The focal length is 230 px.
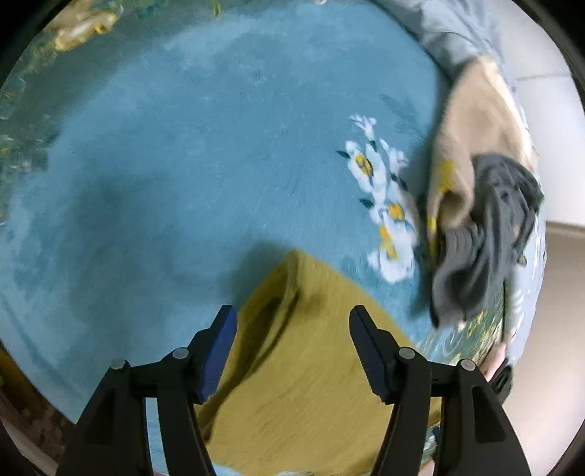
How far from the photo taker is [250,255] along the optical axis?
18.0 centimetres

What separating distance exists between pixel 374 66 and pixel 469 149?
188 mm

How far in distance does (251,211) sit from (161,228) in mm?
73

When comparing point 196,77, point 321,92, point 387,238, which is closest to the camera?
point 196,77

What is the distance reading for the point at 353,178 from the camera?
20.7 centimetres

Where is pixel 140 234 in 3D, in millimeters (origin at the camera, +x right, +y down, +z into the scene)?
(-116, -12, 146)

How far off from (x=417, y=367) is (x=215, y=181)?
173 millimetres

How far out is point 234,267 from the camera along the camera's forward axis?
0.577ft

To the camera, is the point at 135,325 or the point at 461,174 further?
the point at 461,174

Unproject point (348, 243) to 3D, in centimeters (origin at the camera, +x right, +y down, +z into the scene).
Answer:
(5.5, -0.6, 21.1)

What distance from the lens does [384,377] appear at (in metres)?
0.066

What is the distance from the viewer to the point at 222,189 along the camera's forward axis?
0.166 meters

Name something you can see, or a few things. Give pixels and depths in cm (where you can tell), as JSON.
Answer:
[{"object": "blue bedspread", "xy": [164, 164], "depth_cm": 14.6}, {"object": "olive-yellow garment", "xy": [311, 366]}]

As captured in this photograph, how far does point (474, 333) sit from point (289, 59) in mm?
582

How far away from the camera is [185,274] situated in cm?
16.2

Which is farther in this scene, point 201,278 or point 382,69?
point 382,69

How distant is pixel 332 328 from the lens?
0.166 metres

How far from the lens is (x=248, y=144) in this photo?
0.169 m
